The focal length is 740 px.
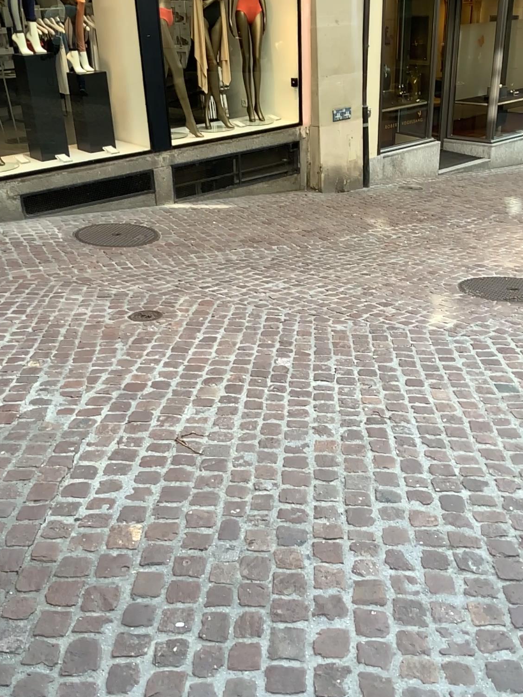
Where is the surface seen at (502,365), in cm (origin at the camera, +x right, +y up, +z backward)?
(118, -8, -358)

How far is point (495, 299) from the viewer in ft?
14.9

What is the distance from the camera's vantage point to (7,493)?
8.21 feet

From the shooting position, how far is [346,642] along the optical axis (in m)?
1.91

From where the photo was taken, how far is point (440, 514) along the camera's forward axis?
2418 millimetres

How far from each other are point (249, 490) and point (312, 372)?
3.42 feet

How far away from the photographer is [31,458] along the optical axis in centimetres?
270

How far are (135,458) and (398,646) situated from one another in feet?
3.99

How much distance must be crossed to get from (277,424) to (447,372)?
984 mm

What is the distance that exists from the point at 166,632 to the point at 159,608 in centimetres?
9

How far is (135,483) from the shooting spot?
8.43 ft

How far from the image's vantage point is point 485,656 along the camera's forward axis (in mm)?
1861

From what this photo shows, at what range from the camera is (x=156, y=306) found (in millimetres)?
4397

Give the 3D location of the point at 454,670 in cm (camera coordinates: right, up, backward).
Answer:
(48, -80, -182)

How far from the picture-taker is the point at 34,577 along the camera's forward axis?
214cm

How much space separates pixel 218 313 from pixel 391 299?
3.59 feet

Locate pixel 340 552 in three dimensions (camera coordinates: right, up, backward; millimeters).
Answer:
(238, -620, -2237)

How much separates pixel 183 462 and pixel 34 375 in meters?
1.07
